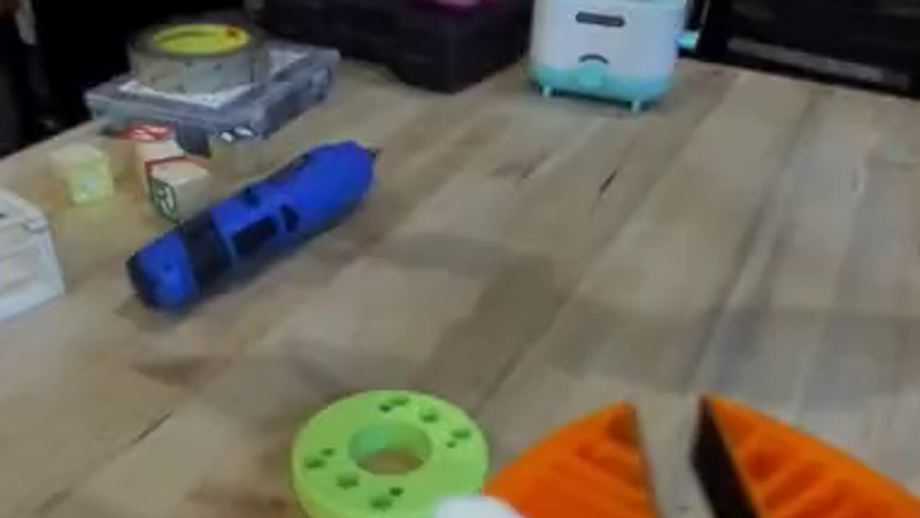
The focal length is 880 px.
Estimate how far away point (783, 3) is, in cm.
166.7
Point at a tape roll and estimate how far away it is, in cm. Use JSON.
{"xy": [196, 49], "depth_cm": 70.3}
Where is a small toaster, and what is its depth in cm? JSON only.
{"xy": [610, 39], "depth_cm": 76.7}
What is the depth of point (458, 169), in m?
0.687
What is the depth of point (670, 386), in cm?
47.3
